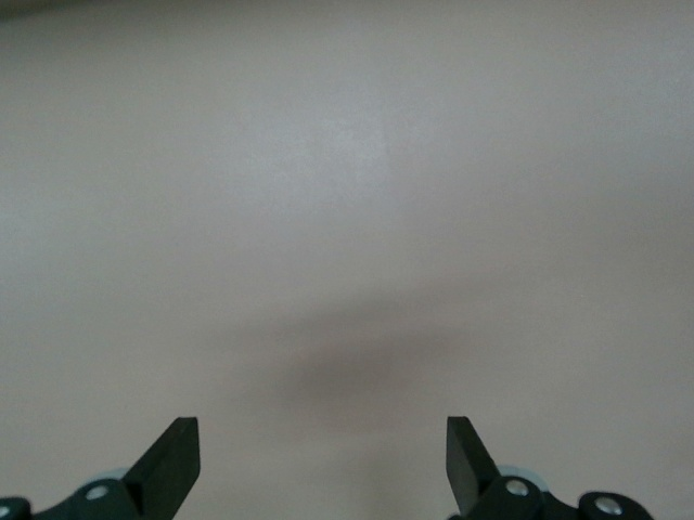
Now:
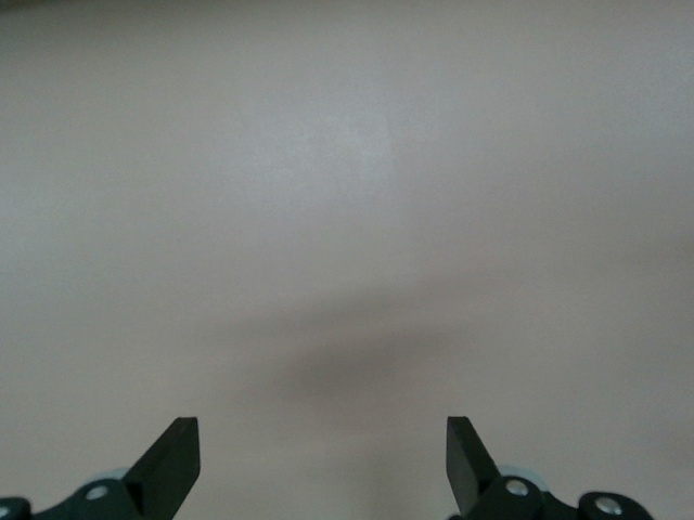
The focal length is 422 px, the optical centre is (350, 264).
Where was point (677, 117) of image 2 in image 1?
[670, 116]
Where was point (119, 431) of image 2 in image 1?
[121, 433]
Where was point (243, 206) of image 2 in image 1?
[241, 209]
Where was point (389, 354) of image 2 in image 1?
[387, 355]
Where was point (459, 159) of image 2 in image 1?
[454, 160]
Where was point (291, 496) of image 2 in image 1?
[291, 497]
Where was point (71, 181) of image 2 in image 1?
[72, 186]
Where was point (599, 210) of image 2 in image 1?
[594, 209]
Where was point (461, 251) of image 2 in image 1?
[457, 252]
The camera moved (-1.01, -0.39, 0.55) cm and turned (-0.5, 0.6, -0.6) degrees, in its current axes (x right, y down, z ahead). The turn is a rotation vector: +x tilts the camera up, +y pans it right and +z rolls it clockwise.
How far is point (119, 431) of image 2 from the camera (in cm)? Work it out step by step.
Match in image 1: (121, 433)
Lens distortion: small
Corrected for the turn = (121, 433) rotated by (0.5, -0.6, 0.6) degrees = (114, 427)
Disparity in x = 114 − 119 = -5 px, too small to triangulate
Estimated depth ≈ 62.8 cm
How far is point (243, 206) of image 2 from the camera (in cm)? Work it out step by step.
Match in image 1: (241, 209)
Lens distortion: small
Corrected for the turn = (241, 209) rotated by (0.5, -0.6, 0.6) degrees = (237, 204)
Disparity in x = 237 − 243 = -6 px, too small to triangulate
Estimated depth ≈ 58.6 cm
